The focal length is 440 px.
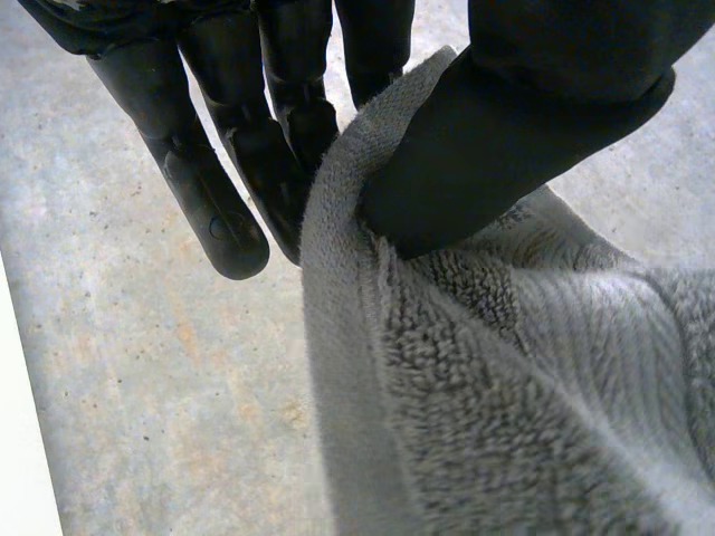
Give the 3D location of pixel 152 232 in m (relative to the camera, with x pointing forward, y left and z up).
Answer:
(0.723, 0.341, 0.065)

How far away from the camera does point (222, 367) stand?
2.130 ft

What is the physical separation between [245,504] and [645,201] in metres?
0.86

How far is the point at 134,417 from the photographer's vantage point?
61.5 cm

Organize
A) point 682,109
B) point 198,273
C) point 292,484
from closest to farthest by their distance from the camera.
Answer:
point 292,484, point 198,273, point 682,109

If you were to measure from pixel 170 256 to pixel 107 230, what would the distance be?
0.383 ft

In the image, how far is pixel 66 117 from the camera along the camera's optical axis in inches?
31.35

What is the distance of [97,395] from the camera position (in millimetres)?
621

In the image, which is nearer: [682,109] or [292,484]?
[292,484]

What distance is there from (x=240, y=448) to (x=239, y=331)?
0.17 metres

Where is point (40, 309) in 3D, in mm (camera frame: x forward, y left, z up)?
(662, 484, -58)

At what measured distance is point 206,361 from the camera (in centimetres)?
65.1

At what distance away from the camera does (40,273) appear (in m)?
0.68

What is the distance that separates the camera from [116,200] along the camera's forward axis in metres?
0.74

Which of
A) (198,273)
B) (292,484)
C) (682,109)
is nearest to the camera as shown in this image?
(292,484)

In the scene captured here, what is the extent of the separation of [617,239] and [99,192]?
91.1cm

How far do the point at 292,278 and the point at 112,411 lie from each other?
320 mm

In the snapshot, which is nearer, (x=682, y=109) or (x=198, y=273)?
(x=198, y=273)

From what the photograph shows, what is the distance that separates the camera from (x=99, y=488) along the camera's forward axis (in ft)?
1.90

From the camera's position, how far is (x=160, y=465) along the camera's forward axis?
0.59 meters

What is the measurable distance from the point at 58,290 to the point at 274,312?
1.101 ft

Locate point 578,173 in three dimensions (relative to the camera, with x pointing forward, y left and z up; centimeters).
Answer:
(83.2, -41.9, 18.7)
